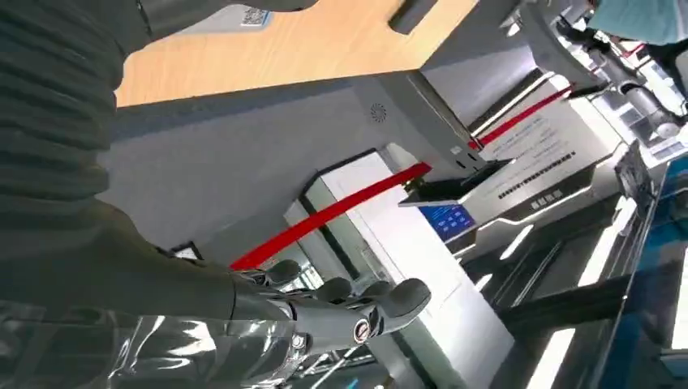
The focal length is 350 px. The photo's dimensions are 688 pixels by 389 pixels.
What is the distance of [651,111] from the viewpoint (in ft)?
5.127

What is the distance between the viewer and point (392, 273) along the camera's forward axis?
2.923 m

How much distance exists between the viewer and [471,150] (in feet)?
4.726

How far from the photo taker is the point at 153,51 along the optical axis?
282 millimetres
